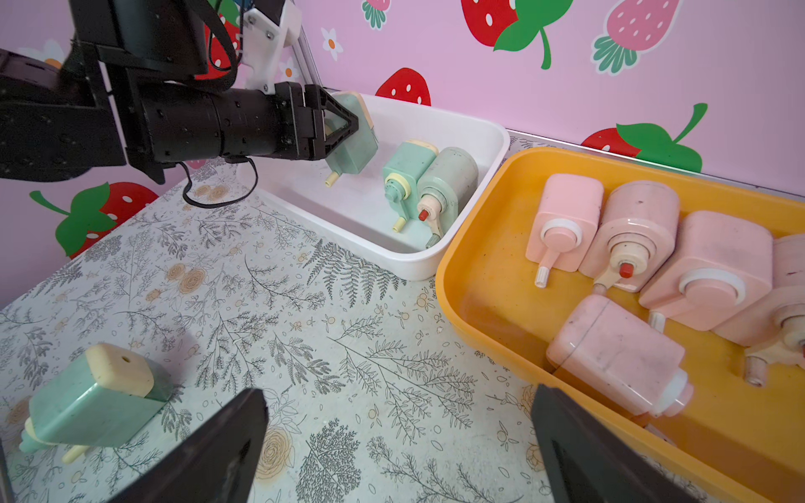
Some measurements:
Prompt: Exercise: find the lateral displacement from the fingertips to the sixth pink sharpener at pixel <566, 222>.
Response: Right: 15.7 cm

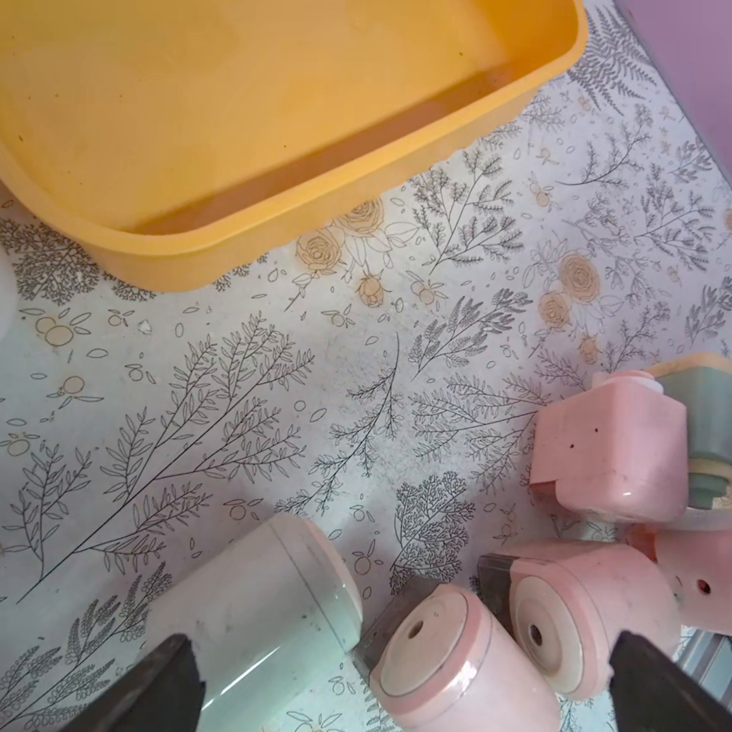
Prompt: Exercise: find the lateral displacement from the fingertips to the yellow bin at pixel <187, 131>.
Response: Left: 12.7 cm

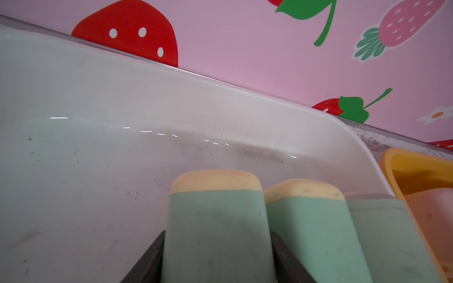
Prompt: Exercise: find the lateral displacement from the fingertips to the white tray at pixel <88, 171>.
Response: Left: 12.1 cm

